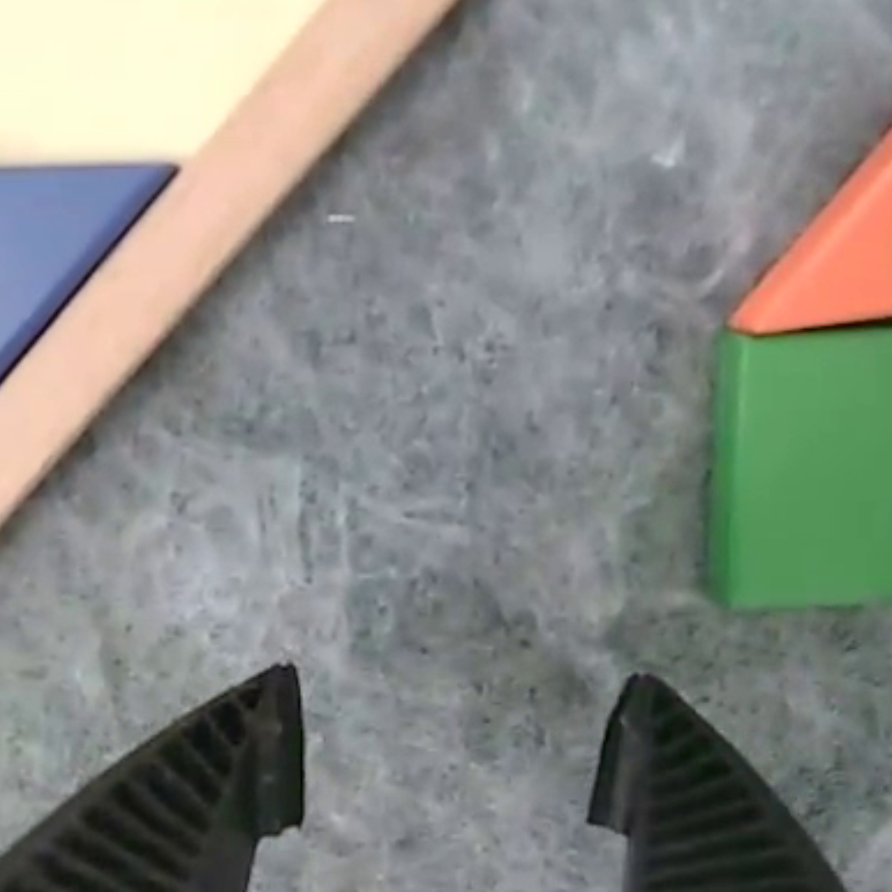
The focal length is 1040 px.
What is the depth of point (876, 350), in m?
0.126
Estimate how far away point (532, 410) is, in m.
0.136
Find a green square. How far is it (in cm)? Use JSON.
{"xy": [863, 435], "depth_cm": 12.9}
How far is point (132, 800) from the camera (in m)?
0.101
